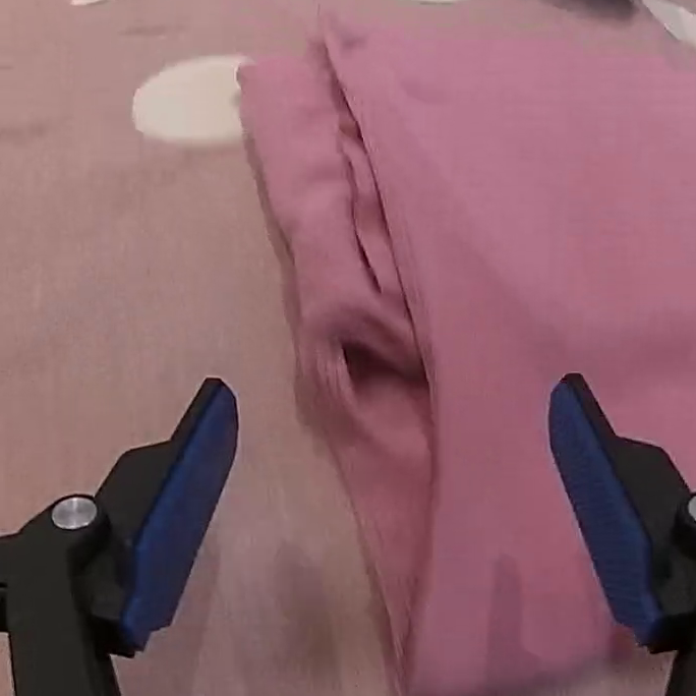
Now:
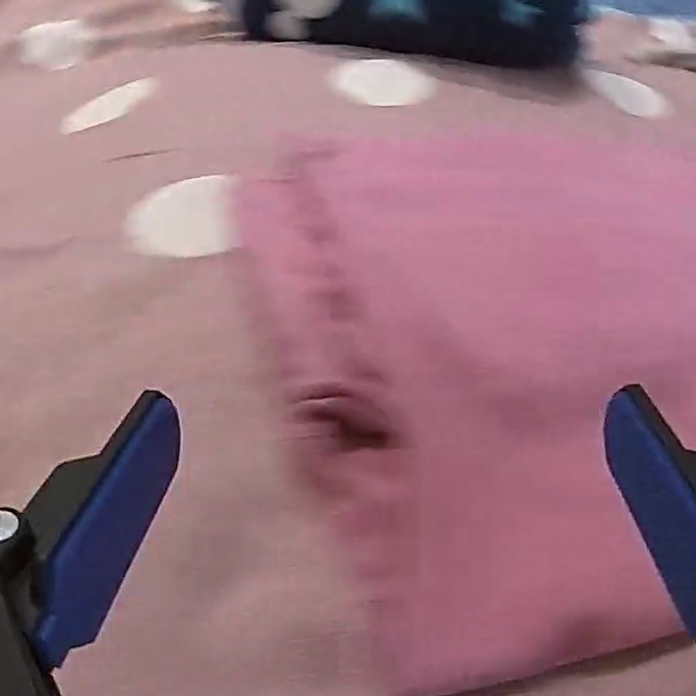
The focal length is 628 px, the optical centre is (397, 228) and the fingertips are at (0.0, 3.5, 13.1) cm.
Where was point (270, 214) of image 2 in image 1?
[291, 102]
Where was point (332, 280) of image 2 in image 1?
[356, 182]
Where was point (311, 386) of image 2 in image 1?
[327, 306]
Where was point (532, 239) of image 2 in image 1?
[582, 160]
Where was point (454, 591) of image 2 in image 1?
[485, 569]
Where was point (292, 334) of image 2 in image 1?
[307, 241]
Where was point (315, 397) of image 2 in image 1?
[332, 320]
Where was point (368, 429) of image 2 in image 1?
[391, 364]
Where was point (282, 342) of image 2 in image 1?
[294, 250]
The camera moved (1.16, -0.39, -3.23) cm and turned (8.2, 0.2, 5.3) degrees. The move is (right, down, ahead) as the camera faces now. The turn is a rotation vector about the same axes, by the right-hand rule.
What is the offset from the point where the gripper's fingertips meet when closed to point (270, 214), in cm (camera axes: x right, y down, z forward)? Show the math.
Same point in image 1: (291, 102)
Lens distortion: too large to triangulate
Depth by eye ≈ 28.8 cm
Right of the camera = (x - centre x) · depth / focal length = (270 - 397) · 28.8 / 628 = -5.8 cm
Down from the camera = (y - centre y) · depth / focal length = (214 - 228) · 28.8 / 628 = -0.6 cm
Offset = (right, down, depth) - fingertips = (-5.8, -0.6, 28.8) - (0.0, 3.5, 13.1) = (-5.8, -4.1, 15.7) cm
Between the fingers? no
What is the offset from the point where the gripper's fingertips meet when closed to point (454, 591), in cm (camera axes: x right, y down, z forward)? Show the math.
Same point in image 1: (485, 569)
Lens distortion: too large to triangulate
Depth by eye ≈ 15.3 cm
Right of the camera ≈ 1.6 cm
Down from the camera ≈ 10.1 cm
Offset = (right, down, depth) - fingertips = (1.6, 10.1, 15.3) - (0.0, 3.5, 13.1) = (1.6, 6.6, 2.2) cm
Between the fingers? no
